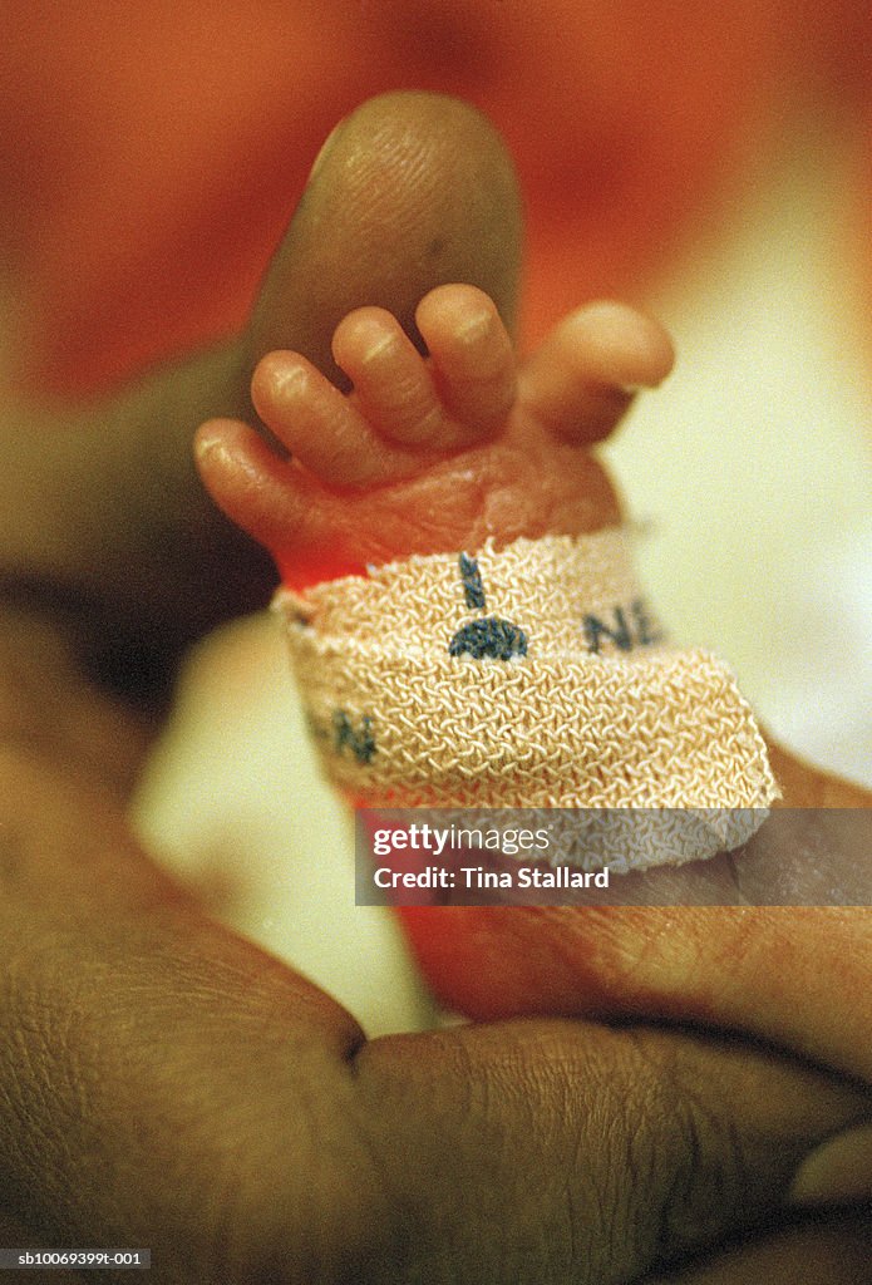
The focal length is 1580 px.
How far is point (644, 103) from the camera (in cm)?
14.1
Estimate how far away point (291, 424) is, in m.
0.102
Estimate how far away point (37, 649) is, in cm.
13.4
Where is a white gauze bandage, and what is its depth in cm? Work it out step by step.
Position in the image: (521, 690)
Edges: (289, 636), (763, 744)
Size in pixels = √((763 - 289)² + (744 - 636)²) = 486 px
Physical size ≈ 3.2 cm
Distance from the camera = focal length × physical size / size in pixels = 1580 × 3.2 / 486 = 10.4 cm
